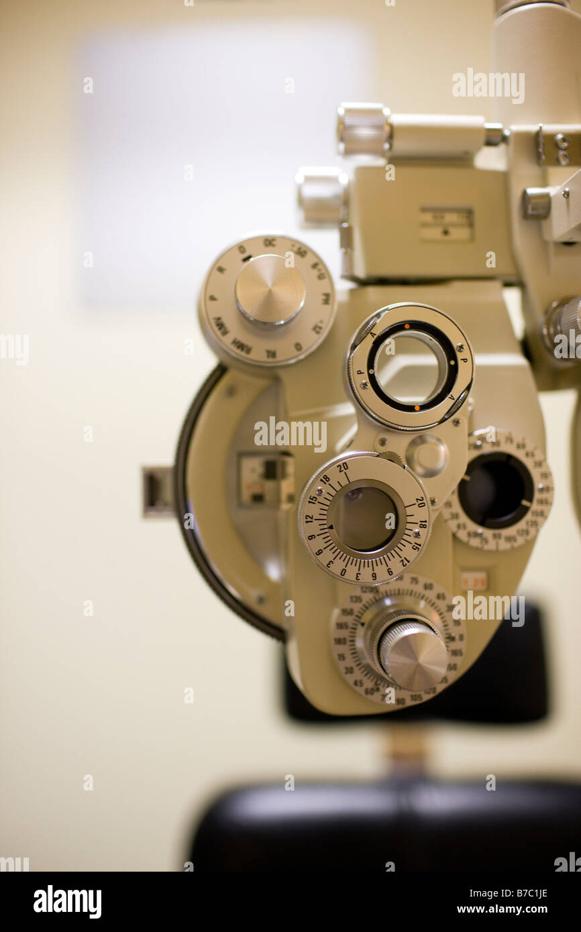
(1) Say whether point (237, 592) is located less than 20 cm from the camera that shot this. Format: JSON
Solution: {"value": false}
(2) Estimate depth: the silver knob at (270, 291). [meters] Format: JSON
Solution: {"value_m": 0.282}
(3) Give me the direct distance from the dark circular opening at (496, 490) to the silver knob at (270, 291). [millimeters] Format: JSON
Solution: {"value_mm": 109}
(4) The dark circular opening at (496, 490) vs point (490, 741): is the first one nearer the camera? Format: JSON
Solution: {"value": true}
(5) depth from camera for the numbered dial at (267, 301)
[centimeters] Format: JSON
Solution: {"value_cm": 28.2}
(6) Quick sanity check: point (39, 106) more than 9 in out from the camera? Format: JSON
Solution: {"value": true}
